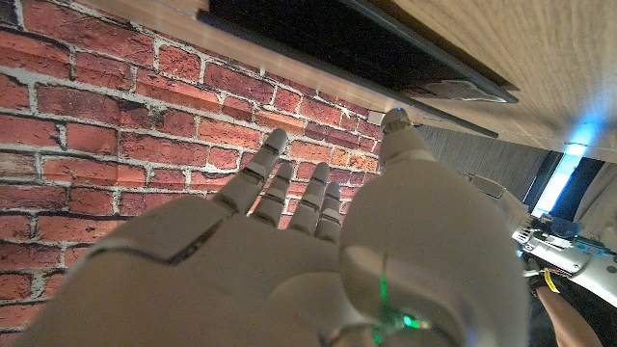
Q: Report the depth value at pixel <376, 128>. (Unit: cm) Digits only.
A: 97.1
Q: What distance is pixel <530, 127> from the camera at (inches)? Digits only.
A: 14.9
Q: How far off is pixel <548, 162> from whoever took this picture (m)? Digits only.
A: 1.420
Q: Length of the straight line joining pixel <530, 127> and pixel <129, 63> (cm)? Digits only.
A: 81.3
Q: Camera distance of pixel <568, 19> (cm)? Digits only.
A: 11.0
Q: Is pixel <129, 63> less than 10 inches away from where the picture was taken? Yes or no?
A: No.
